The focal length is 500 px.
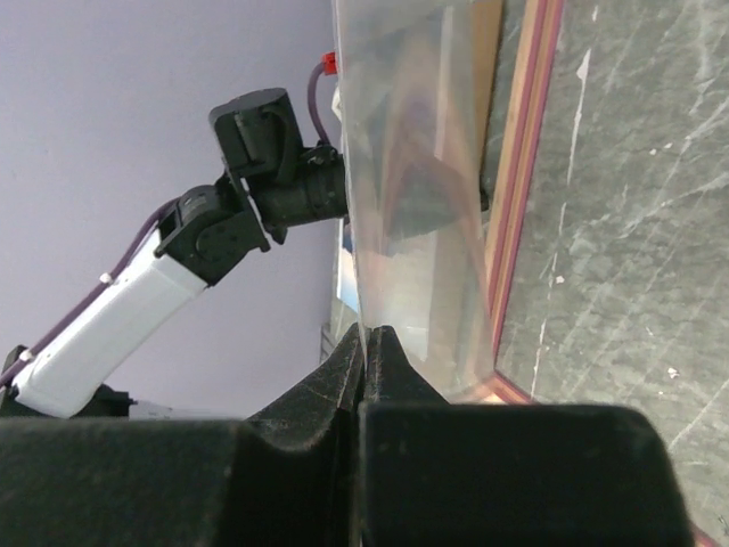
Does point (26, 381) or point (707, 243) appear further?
point (26, 381)

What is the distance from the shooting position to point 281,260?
2.794 ft

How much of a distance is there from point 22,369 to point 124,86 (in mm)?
428

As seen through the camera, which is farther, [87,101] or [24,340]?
[24,340]

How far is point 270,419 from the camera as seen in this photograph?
0.078 meters

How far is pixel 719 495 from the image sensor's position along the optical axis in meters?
0.286

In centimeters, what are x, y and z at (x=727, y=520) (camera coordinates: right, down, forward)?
(21.9, 14.9, 28.3)

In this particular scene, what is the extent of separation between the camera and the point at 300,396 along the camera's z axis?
89 millimetres

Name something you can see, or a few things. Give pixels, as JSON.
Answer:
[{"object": "clear pane", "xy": [414, 171]}]

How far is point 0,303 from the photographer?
728 mm

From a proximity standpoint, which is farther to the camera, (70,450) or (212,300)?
(212,300)

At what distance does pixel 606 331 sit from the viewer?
355mm

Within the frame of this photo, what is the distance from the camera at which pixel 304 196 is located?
43.9cm

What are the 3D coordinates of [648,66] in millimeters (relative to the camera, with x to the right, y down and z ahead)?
(188, -137, 314)

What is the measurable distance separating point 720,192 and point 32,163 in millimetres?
784

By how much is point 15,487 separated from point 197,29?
0.801 m

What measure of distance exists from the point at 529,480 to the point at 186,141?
0.798 meters

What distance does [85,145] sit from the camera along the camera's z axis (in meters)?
0.705
